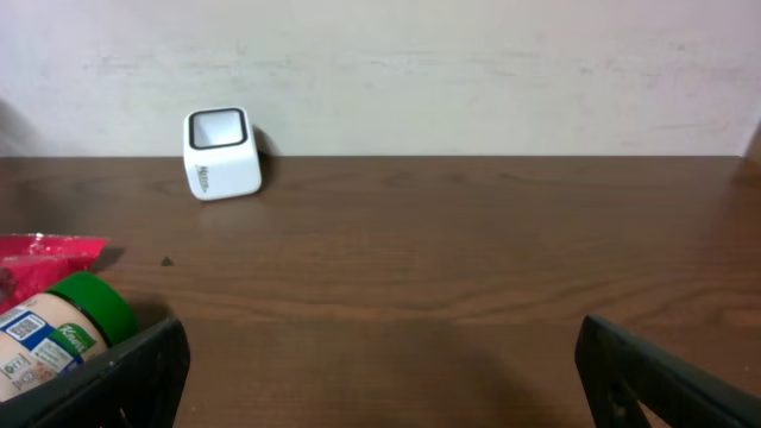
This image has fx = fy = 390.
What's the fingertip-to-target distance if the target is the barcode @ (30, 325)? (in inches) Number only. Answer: 9.7
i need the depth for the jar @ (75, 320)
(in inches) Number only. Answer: 9.5
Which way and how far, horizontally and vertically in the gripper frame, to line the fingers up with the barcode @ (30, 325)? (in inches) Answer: 8.1 to the left / 3.3 down
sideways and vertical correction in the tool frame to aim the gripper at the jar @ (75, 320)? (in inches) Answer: 7.6 to the left / 3.6 down
